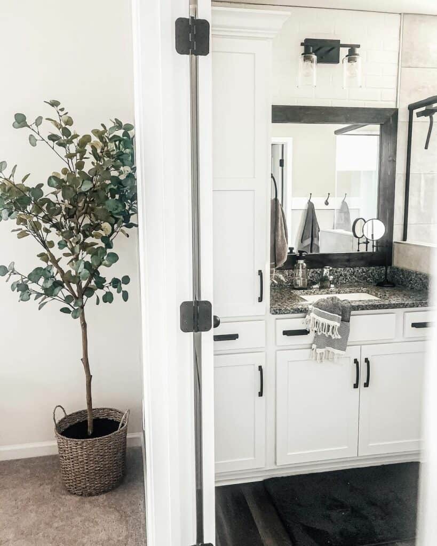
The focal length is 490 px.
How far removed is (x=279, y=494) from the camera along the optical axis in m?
1.10

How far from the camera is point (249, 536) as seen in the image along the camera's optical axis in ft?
3.90

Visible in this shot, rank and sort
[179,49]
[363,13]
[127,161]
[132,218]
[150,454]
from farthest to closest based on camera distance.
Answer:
[132,218] → [127,161] → [150,454] → [179,49] → [363,13]

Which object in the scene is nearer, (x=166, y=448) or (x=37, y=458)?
(x=166, y=448)

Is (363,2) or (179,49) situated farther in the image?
(179,49)

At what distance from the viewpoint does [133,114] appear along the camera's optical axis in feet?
7.14

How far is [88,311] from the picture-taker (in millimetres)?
2324

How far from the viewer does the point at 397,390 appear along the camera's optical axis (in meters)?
0.91

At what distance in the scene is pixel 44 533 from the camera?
1.84m

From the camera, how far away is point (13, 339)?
2.28 m

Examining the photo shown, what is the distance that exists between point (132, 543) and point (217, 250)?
4.14 ft

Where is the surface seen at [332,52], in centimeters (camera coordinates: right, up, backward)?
(20, 39, -86)

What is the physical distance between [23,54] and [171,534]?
197 cm

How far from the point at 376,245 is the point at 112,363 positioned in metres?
1.76

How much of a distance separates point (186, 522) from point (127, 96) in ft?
5.72

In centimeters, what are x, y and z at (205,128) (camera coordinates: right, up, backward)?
(-3, 33, -114)

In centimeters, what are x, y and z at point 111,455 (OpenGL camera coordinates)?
(-45, -77, -206)

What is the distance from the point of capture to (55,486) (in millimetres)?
2143

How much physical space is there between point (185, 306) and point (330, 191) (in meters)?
0.50

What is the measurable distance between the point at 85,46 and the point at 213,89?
4.40ft

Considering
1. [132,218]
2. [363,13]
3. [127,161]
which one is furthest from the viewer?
[132,218]

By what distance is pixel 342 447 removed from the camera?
1.01 m

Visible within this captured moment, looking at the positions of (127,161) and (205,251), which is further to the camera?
(127,161)
